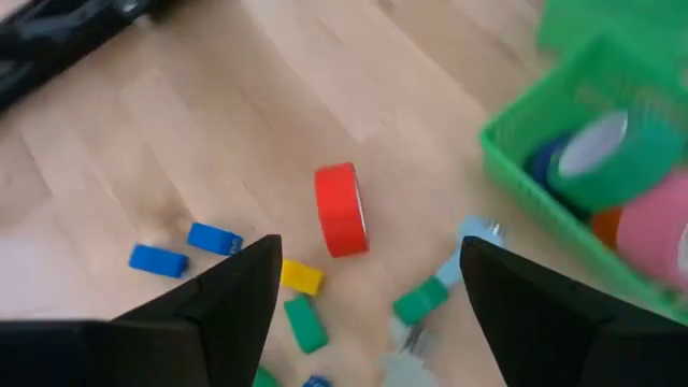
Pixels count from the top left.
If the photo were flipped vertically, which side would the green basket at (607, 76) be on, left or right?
right
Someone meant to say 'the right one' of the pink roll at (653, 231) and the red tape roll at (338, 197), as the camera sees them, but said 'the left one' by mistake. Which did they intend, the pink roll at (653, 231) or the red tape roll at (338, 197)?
the pink roll
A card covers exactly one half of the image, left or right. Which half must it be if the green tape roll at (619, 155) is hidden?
right
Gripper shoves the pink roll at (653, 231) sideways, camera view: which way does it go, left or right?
right
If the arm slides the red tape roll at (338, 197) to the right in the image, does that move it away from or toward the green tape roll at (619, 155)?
toward
